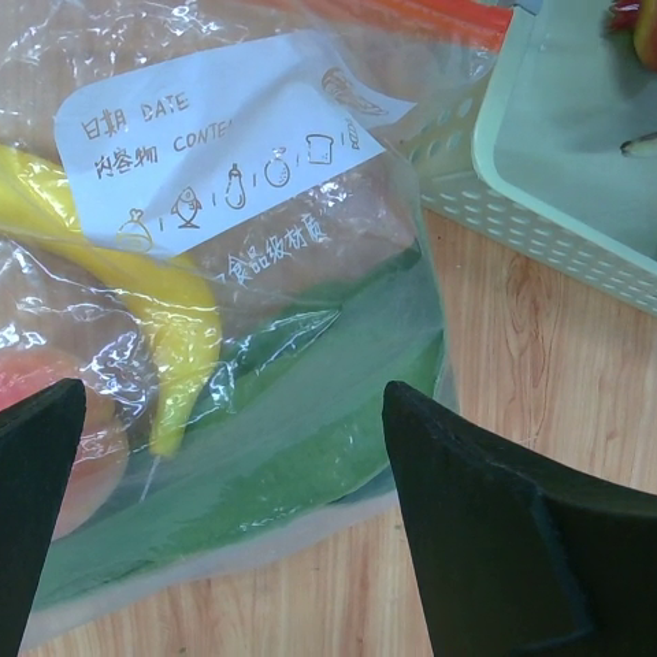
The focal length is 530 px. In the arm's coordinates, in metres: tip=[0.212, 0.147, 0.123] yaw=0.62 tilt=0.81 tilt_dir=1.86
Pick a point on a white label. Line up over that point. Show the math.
White label: at (218, 151)
Spot straight below the gripper: (182, 354)
Error right in the picture ≈ 0.001 m
Error up in the picture ≈ 0.070 m
Picture right, in the arm's axes = (cos(yaw), sin(yaw)) = (cos(0.62), sin(0.62)) = (0.814, 0.581)
Picture up, in the arm's axes = (-sin(yaw), cos(yaw)) = (-0.581, 0.814)
Move = error right × picture right + error up × picture up = 0.001 × (0.814, 0.581) + 0.070 × (-0.581, 0.814) = (-0.040, 0.058) m
New position = tip + move = (0.212, 0.147) + (-0.040, 0.058) = (0.172, 0.205) m
Distance to move = √((-0.040)² + 0.058²) = 0.070 m
Lined up before the move (within 0.02 m)? 0.070 ≥ 0.02, so no
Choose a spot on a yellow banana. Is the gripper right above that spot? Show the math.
Yellow banana: at (26, 199)
Spot straight below the gripper: (182, 354)
Error right in the picture ≈ -0.056 m
Error up in the picture ≈ 0.059 m
Picture right, in the arm's axes = (cos(yaw), sin(yaw)) = (cos(0.62), sin(0.62)) = (0.814, 0.581)
Picture up, in the arm's axes = (-sin(yaw), cos(yaw)) = (-0.581, 0.814)
Move = error right × picture right + error up × picture up = -0.056 × (0.814, 0.581) + 0.059 × (-0.581, 0.814) = (-0.080, 0.015) m
New position = tip + move = (0.212, 0.147) + (-0.080, 0.015) = (0.132, 0.162) m
Distance to move = √((-0.080)² + 0.015²) = 0.081 m
Lined up (within 0.02 m)? 0.081 ≥ 0.02, so no
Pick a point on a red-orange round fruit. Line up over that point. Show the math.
Red-orange round fruit: at (101, 445)
Spot straight below the gripper: (182, 354)
Error right in the picture ≈ -0.034 m
Error up in the picture ≈ -0.029 m
Picture right, in the arm's axes = (cos(yaw), sin(yaw)) = (cos(0.62), sin(0.62)) = (0.814, 0.581)
Picture up, in the arm's axes = (-sin(yaw), cos(yaw)) = (-0.581, 0.814)
Move = error right × picture right + error up × picture up = -0.034 × (0.814, 0.581) + (-0.029) × (-0.581, 0.814) = (-0.011, -0.043) m
New position = tip + move = (0.212, 0.147) + (-0.011, -0.043) = (0.201, 0.104) m
Distance to move = √((-0.011)² + (-0.043)²) = 0.044 m
Lined up before the move (within 0.02 m)? 0.044 ≥ 0.02, so no
